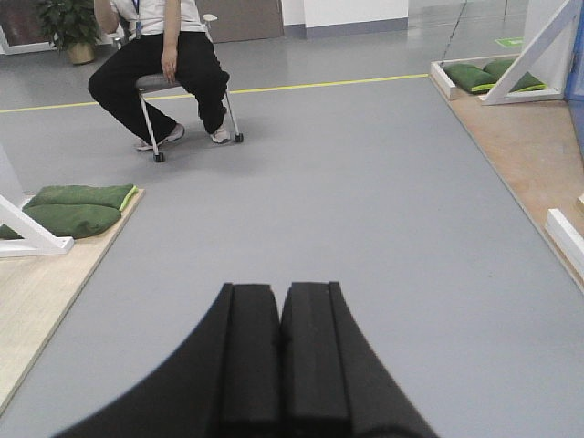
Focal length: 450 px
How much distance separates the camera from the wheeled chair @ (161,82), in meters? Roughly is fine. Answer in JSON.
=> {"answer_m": 2.18}
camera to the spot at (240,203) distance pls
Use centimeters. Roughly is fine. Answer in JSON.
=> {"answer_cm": 188}
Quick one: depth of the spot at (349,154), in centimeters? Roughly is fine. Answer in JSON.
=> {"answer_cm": 216}
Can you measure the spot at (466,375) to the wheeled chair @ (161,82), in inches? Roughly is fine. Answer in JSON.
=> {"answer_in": 70}
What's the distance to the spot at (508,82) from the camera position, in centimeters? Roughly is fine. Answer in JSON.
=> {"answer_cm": 237}
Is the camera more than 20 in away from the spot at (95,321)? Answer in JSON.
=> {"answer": true}
